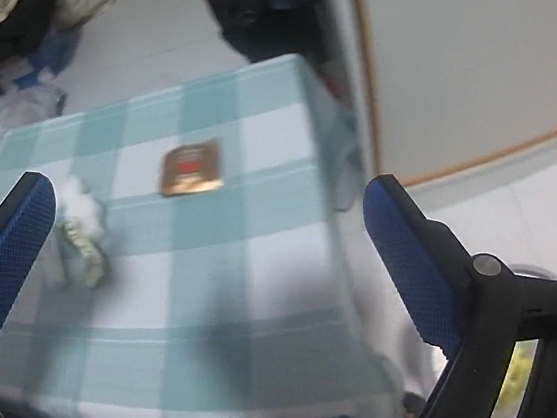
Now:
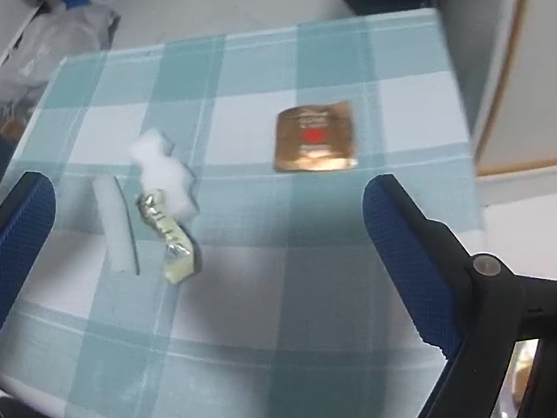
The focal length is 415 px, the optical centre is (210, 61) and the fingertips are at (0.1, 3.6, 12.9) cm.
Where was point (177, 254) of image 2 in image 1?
[92, 265]
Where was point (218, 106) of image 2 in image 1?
[122, 153]
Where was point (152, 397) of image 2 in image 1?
[80, 375]
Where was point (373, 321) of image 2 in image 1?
[237, 300]
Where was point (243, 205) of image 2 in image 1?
[140, 225]
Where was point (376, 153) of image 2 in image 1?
[238, 174]
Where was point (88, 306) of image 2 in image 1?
[34, 313]
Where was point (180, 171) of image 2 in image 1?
[93, 204]
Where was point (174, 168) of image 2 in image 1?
[89, 202]
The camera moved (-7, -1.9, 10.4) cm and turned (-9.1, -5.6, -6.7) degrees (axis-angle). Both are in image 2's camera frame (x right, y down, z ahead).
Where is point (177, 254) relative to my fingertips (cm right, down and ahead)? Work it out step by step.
In image 1: (92, 265)
Lens distortion: too large to triangulate
Estimated depth: about 27.4 cm
Right of the camera: about -2.4 cm
Down from the camera: about 13.8 cm
Offset = (right, down, depth) - fingertips = (-2.4, 13.8, 27.4) - (0.1, 3.6, 12.9) = (-2.5, 10.2, 14.5) cm
Between the fingers? no
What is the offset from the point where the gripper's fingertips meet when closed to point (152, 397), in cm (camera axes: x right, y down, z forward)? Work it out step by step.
In image 1: (80, 375)
Lens distortion: significant, but it mostly cancels in the depth
Without the rotation = (80, 375) rotated by (9.1, 5.6, 6.7) degrees = (106, 263)
Parallax in y = 263 - 397 = -134 px
Pixels from centre = 263 - 61 = 202 px
Depth = (focal length * move down - pixels from centre * move ahead) / parallax = (415 * (-1.9) - 202 * 10.4) / (-134) = (-788.5 - 2100.8) / (-134) = -2889.3 / (-134) = 21.6 cm
Right of the camera: about -4.1 cm
Down from the camera: about 23.3 cm
Offset = (right, down, depth) - fingertips = (-4.1, 23.3, 21.6) - (0.1, 3.6, 12.9) = (-4.2, 19.7, 8.7) cm
Between the fingers? no
